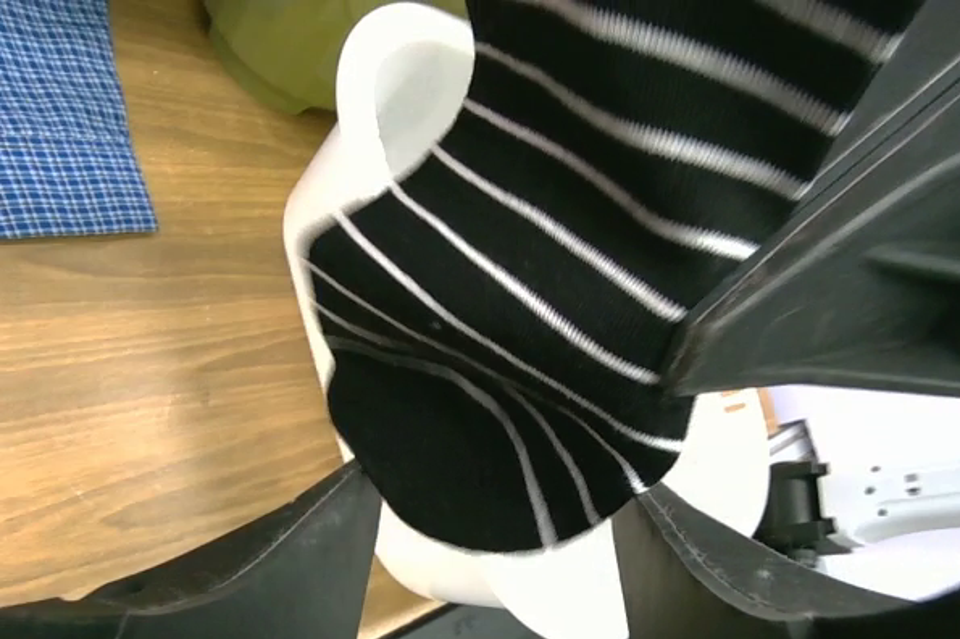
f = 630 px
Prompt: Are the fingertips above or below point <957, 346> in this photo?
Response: Below.

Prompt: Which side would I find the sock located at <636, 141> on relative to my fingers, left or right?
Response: Right.

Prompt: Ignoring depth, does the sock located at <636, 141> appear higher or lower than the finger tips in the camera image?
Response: Higher.

